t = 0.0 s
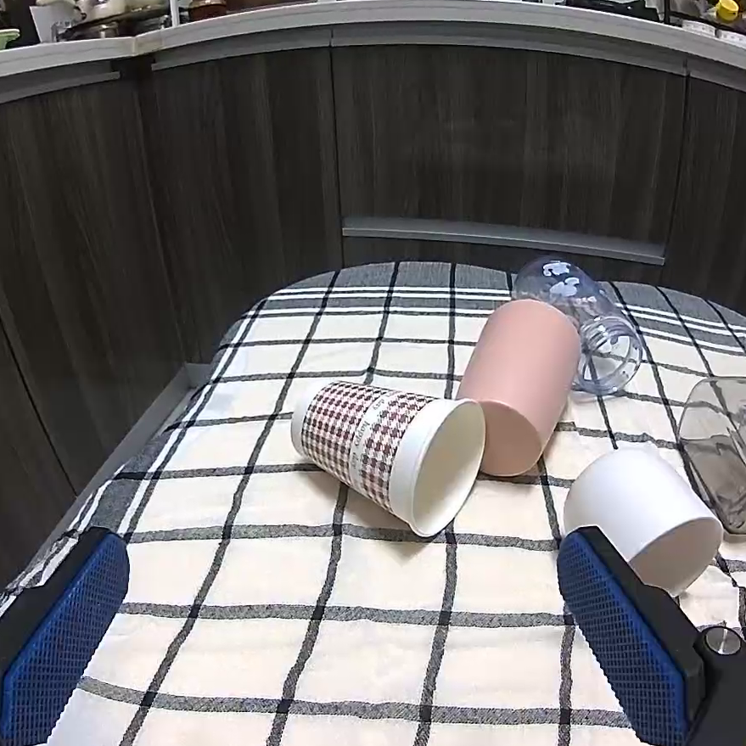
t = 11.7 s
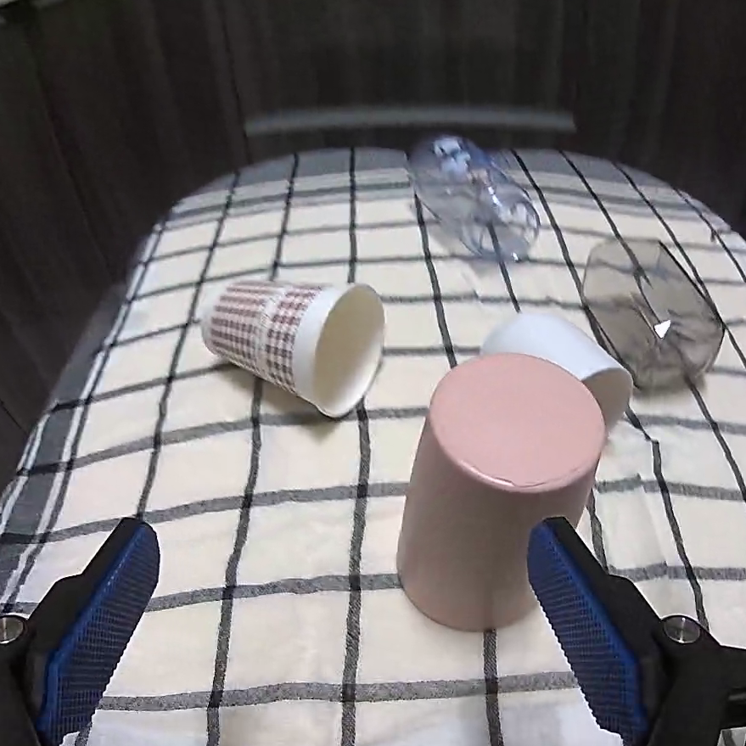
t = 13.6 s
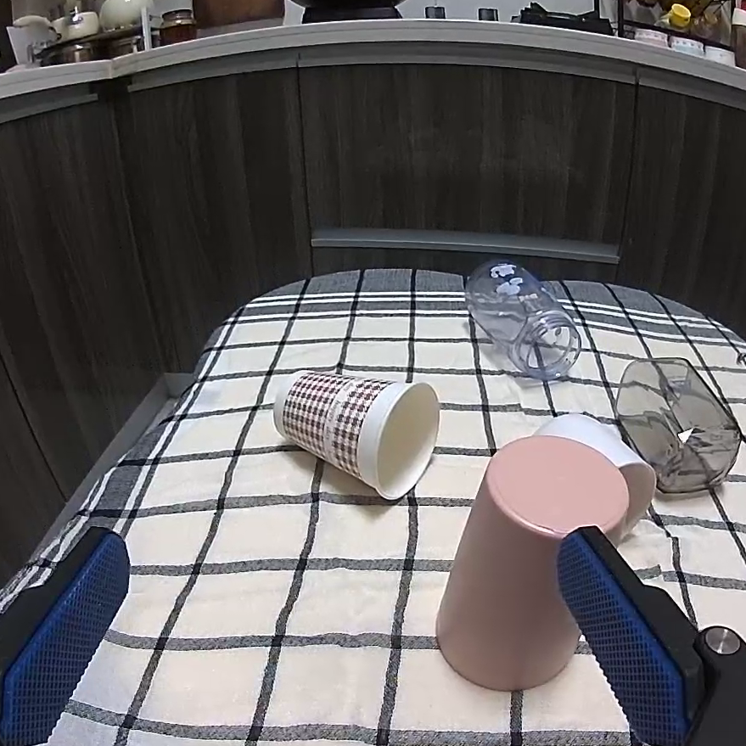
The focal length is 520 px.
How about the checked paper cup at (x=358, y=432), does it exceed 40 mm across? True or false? true
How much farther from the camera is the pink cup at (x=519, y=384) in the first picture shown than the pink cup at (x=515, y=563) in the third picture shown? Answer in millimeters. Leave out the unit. 111
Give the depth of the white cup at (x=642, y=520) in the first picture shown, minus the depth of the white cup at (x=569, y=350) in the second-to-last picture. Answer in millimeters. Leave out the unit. -35
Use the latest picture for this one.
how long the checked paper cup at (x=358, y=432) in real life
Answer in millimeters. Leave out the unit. 106
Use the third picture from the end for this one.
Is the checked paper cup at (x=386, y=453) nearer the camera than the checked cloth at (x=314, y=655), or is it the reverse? checked cloth
